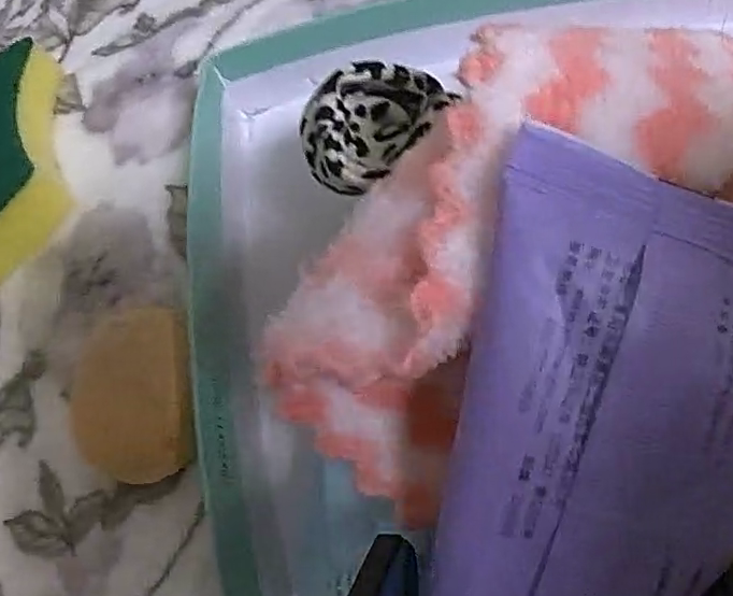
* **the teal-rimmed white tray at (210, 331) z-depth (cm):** 16.4
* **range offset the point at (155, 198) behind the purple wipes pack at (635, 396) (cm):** 13.8
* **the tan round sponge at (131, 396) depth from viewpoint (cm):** 17.1
